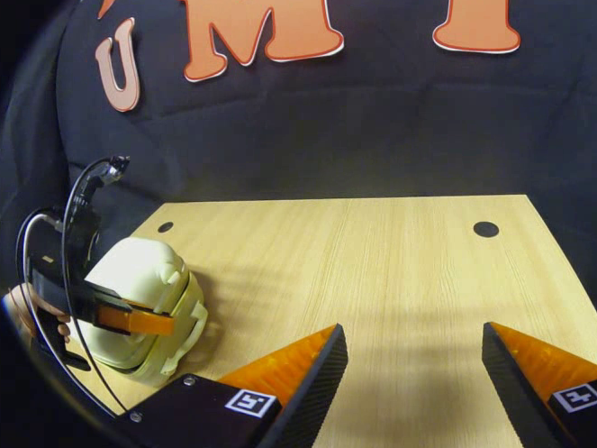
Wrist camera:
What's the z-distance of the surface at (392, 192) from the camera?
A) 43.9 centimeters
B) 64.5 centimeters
B
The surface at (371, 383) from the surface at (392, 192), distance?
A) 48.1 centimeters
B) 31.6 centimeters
A
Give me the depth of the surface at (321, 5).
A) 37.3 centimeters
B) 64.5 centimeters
A
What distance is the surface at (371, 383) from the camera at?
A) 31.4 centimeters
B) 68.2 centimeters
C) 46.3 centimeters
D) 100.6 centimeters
A
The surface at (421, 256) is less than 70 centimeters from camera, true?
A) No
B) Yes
B
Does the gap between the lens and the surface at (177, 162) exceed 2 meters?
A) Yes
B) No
B
